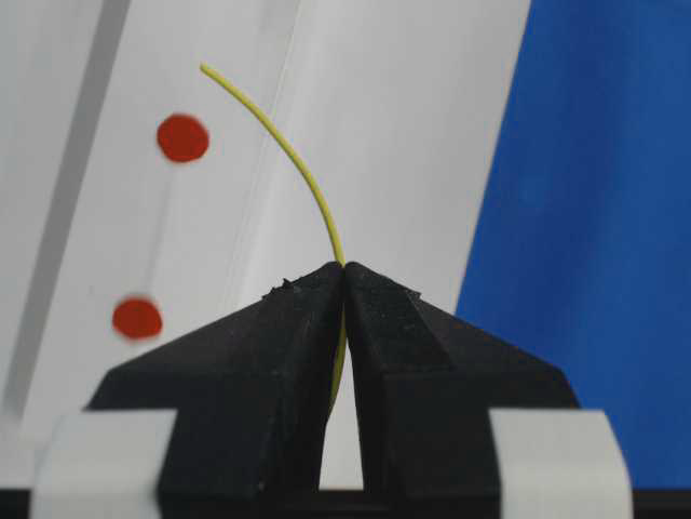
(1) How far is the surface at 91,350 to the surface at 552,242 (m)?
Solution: That's roughly 0.180 meters.
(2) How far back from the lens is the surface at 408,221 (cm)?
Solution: It's 26.7 centimeters away.
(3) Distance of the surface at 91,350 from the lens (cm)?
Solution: The camera is 23.1 centimeters from the surface at 91,350.
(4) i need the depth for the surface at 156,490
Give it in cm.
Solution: That's 6.1 centimeters.
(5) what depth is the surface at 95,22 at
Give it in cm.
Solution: Close to 23.9 centimeters.
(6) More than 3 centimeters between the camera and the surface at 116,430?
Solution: yes
